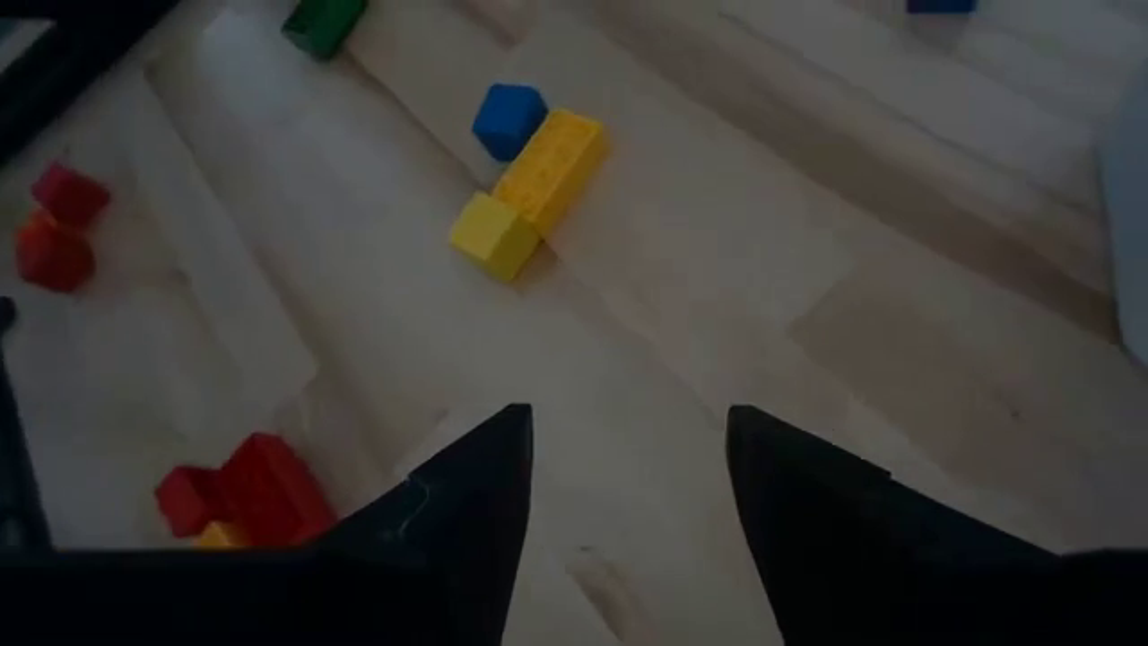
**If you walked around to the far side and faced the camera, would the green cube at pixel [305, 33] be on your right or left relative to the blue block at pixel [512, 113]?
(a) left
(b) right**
(b)

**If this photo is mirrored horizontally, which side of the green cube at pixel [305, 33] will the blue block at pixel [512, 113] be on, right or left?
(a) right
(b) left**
(b)

